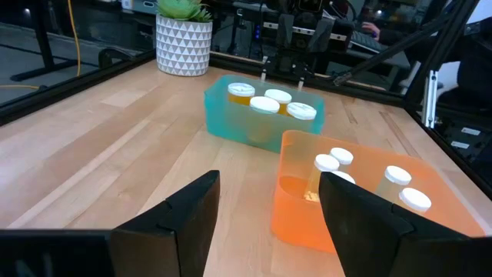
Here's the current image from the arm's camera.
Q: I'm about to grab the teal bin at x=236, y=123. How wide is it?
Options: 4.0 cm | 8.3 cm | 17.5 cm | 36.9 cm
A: 17.5 cm
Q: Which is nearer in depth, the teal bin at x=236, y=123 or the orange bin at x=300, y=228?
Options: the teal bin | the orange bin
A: the orange bin
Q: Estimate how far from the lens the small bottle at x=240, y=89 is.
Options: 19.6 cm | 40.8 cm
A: 40.8 cm
